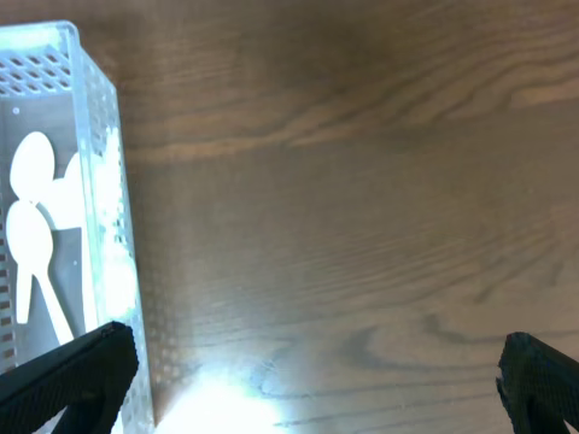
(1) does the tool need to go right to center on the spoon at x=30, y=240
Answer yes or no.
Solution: No.
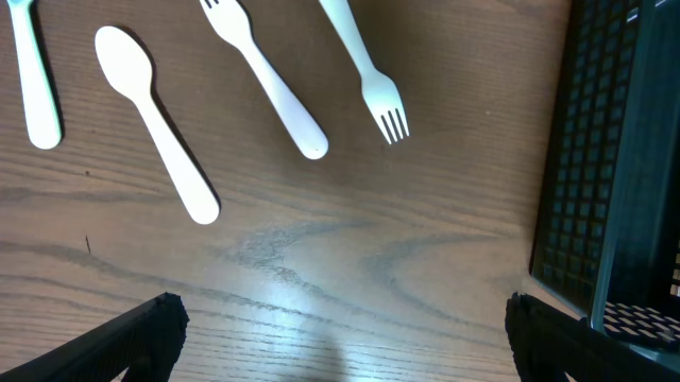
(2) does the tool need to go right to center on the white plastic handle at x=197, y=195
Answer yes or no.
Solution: No.
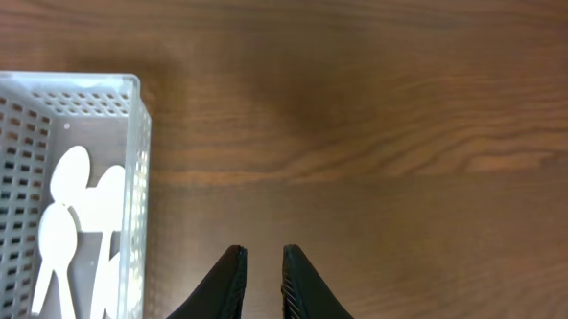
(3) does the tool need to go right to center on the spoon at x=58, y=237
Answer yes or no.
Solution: No.
